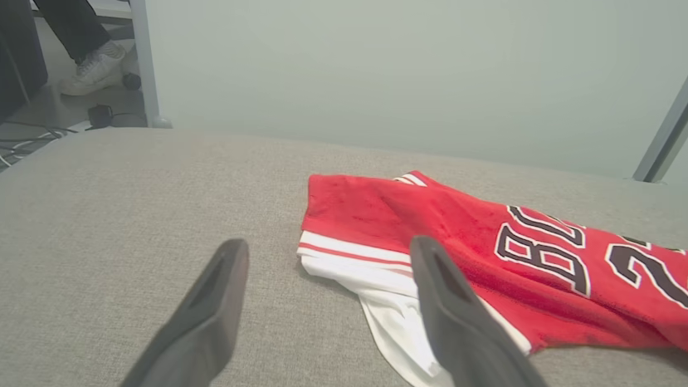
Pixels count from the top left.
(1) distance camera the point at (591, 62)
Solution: Depth: 28.8 inches.
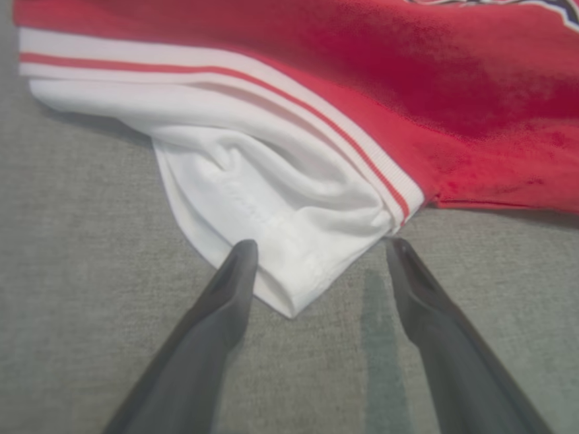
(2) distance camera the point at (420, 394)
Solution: Depth: 3.9 inches.
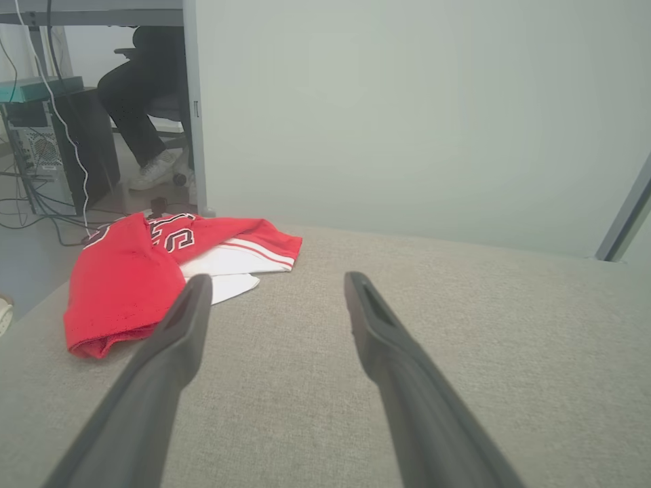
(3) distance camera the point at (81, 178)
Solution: Depth: 50.7 inches.
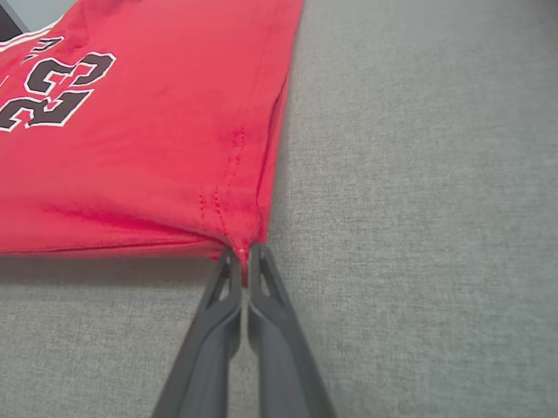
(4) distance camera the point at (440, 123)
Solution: Depth: 5.7 inches.
